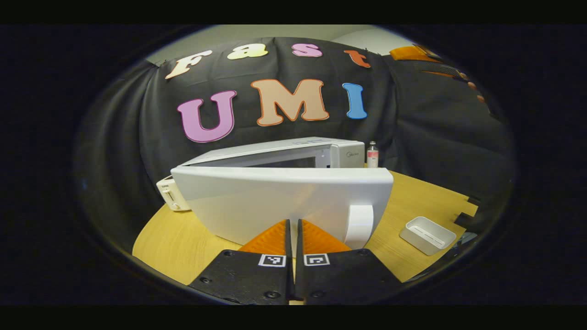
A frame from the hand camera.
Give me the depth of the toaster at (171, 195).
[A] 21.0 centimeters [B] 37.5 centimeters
B
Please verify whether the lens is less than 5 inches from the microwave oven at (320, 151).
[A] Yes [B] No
B
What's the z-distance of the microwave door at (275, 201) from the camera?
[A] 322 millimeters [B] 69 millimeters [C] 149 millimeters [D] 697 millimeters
C
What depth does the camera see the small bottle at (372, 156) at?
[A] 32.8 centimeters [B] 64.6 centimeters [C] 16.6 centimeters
B
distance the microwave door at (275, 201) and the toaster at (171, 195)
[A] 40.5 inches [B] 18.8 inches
B
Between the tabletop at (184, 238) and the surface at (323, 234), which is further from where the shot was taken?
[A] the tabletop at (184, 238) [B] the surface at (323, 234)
A
